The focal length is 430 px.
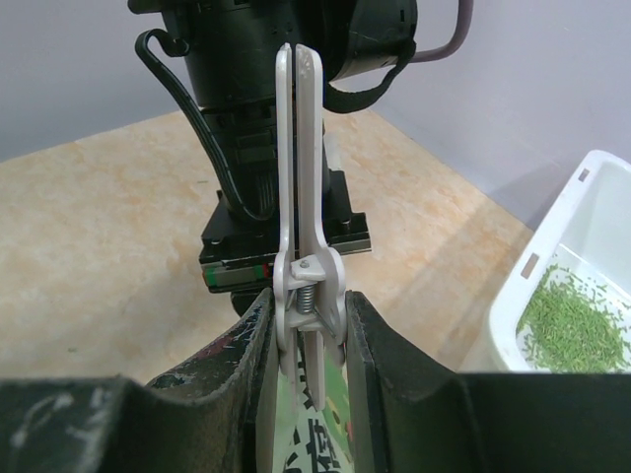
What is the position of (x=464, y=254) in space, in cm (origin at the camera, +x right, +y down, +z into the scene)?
(19.6, 2.4, 55.3)

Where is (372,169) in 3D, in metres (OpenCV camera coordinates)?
(0.083, -0.097, 0.619)

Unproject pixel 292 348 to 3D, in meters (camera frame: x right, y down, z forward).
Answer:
(-0.008, 0.037, 0.142)

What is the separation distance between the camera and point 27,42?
1.464 feet

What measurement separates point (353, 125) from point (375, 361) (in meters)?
0.634

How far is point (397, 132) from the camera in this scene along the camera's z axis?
708 millimetres

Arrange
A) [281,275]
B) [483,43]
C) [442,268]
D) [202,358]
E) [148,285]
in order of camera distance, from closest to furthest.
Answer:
1. [202,358]
2. [281,275]
3. [148,285]
4. [442,268]
5. [483,43]

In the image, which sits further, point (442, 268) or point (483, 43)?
point (483, 43)

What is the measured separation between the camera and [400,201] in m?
0.591

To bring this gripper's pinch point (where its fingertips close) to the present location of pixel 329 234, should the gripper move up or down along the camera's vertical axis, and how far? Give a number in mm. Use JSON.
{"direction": "up", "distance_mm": 23}

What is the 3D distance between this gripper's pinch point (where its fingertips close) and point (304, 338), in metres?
0.016

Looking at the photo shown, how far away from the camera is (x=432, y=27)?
62.6 cm

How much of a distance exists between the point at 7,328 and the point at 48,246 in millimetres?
86

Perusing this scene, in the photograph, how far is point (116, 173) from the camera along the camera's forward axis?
483 mm

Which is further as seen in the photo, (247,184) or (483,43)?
(483,43)

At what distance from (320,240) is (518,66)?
57.2 cm

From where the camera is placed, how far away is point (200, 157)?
538 millimetres

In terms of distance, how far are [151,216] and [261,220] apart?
29.4 cm

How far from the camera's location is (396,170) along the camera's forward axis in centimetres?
63.5

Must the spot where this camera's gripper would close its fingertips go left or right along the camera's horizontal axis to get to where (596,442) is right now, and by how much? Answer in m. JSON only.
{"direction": "right", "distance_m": 0.020}

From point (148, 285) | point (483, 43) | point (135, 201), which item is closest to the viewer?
point (148, 285)

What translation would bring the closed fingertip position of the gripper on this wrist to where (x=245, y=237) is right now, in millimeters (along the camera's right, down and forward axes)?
(-34, -21, 54)

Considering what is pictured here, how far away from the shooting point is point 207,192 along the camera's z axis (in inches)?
19.79

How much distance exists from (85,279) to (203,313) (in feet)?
0.362

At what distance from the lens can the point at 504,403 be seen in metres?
0.033

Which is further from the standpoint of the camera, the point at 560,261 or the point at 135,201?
the point at 560,261

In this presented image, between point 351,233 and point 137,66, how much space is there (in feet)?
1.579
